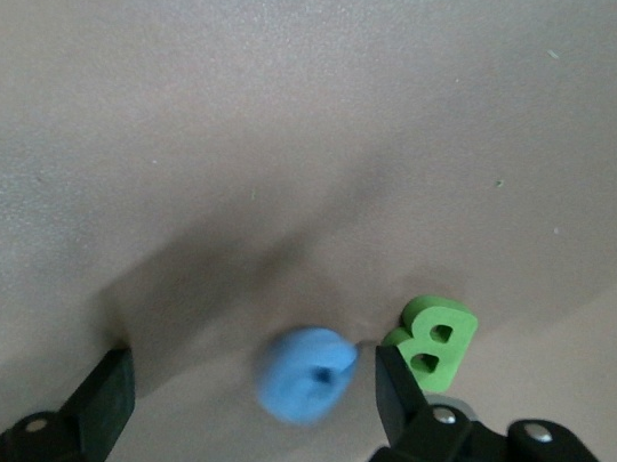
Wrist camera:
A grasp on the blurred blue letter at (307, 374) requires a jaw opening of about 28mm.
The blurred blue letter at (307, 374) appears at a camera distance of 145mm.
